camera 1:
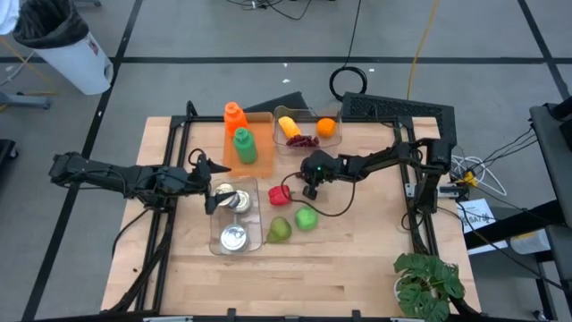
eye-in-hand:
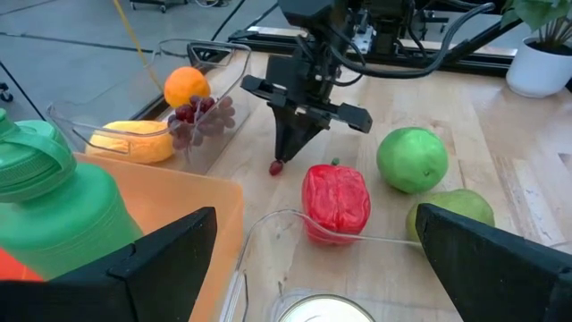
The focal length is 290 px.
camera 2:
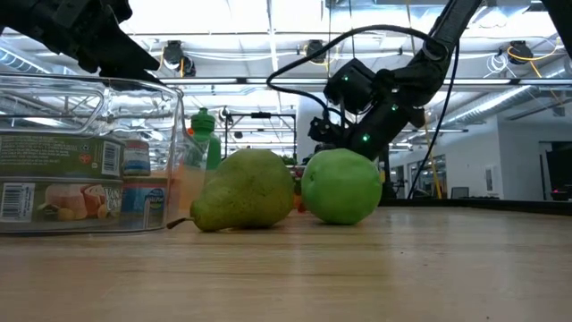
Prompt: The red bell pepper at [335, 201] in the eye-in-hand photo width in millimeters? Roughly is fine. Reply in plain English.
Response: My estimate is 69 mm.

